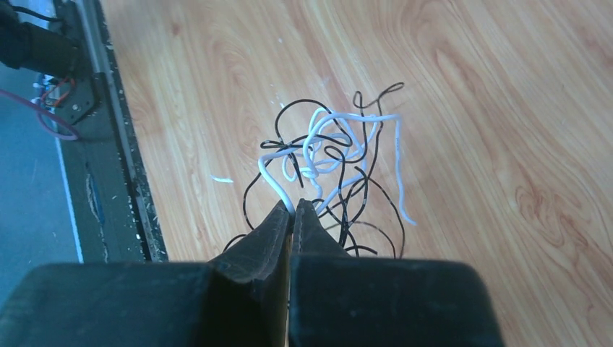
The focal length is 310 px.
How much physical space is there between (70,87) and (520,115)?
579 mm

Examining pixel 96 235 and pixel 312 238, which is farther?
pixel 96 235

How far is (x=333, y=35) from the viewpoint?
29.6 cm

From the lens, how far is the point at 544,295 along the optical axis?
0.700 ft

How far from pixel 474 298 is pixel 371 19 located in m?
0.29

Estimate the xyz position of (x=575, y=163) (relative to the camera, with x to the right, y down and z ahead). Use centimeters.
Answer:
(18.6, -0.5, 21.1)

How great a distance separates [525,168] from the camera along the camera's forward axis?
8.77 inches

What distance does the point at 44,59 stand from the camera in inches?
17.01

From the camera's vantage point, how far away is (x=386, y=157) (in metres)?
0.27

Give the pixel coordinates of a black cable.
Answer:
(384,191)

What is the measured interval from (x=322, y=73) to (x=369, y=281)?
28.7 centimetres

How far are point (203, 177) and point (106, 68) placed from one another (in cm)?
25.7

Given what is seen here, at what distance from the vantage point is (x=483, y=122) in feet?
0.78

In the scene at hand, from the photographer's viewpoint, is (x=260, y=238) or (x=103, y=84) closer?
(x=260, y=238)

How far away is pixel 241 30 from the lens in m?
0.35

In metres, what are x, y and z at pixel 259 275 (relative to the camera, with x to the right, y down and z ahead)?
(-0.009, 0.020, 0.061)

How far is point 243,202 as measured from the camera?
1.081ft

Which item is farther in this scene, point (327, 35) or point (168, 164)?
point (168, 164)

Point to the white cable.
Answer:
(308, 150)
